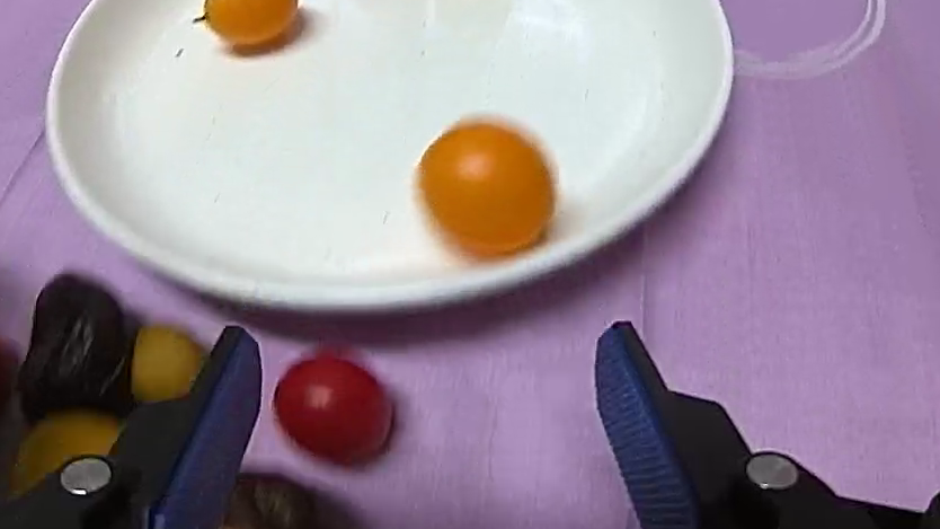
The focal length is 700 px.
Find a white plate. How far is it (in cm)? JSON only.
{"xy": [263, 182], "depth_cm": 23.2}
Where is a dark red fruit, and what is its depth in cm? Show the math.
Pixel: (331, 405)
Opposite edges: (279, 381), (389, 436)
Size in pixels = sqrt((389 - 279)^2 + (436 - 381)^2) = 123 px
True size: about 3.0 cm
Distance from the camera = focal length * true size / size in pixels = 700 * 3.0 / 123 = 17.1 cm
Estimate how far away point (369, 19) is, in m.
0.29
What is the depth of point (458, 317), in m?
0.20
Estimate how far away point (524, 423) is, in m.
0.17
